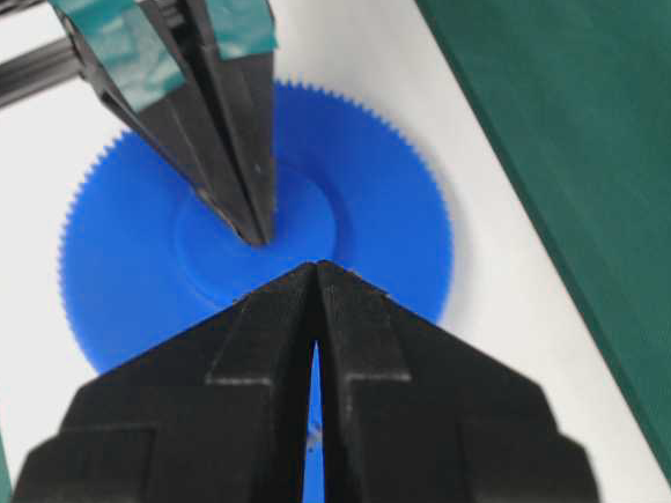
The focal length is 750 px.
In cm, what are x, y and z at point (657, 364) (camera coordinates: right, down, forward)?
(12.6, 4.4, 29.5)

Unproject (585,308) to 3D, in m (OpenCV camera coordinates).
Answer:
(0.101, 0.023, 0.304)

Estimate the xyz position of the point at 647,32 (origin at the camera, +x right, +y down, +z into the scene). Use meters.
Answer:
(0.144, -0.101, 0.353)

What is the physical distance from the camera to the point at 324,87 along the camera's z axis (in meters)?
0.35

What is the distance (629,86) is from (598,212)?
6.6 centimetres

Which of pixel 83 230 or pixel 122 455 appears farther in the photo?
pixel 83 230

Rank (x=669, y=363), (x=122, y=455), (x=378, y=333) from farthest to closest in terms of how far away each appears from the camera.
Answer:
1. (x=669, y=363)
2. (x=378, y=333)
3. (x=122, y=455)

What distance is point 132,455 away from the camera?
70 millimetres

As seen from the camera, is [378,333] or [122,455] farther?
[378,333]

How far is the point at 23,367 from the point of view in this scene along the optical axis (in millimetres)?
306

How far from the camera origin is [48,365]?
0.30 metres

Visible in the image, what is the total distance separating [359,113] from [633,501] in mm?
188

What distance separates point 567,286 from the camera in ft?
1.01

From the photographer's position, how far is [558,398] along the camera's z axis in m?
0.29

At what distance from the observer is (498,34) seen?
35.8cm

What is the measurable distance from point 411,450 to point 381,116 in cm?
27.9

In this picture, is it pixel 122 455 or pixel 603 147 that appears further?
pixel 603 147

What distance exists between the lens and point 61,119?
0.35m

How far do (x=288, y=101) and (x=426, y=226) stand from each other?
0.08 meters

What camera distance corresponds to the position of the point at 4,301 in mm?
318

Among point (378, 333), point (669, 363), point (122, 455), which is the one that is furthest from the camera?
point (669, 363)

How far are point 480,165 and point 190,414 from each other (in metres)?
0.27

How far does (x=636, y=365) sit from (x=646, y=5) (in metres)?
0.17
